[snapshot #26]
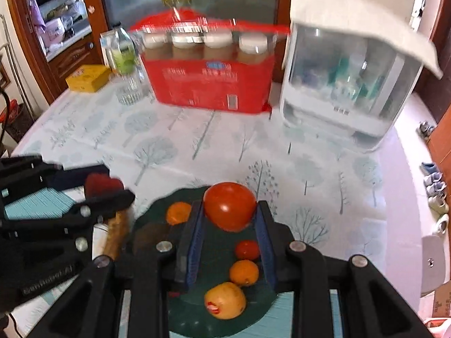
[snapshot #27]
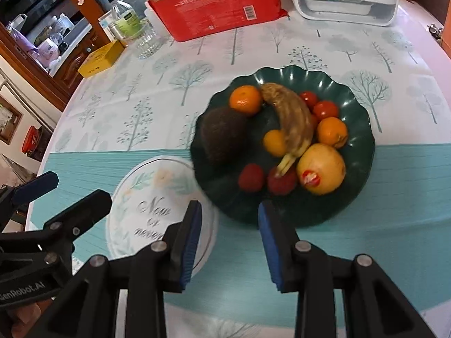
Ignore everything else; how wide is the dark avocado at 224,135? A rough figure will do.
About 56 mm
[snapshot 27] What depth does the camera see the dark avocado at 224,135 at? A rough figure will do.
About 245 mm
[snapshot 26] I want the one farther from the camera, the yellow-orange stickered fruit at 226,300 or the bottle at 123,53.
The bottle
